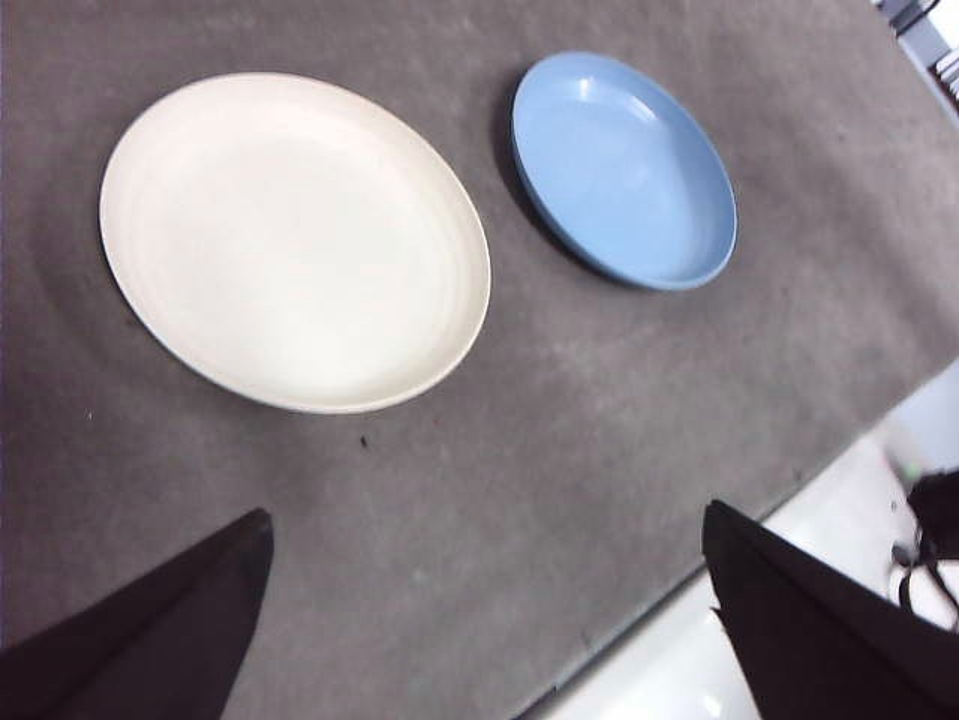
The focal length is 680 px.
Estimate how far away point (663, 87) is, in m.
0.606
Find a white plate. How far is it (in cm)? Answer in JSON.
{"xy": [294, 240], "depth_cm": 38.1}
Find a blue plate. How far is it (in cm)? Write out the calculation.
Location: (624, 176)
Edges: (526, 76), (720, 270)
Size in pixels = √((720 - 526)² + (270 - 76)²) = 274 px
True size ≈ 20.2 cm
Depth = focal length × true size / size in pixels = 680 × 20.2 / 274 = 50.1 cm
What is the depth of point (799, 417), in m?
0.517
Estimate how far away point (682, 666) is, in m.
0.389
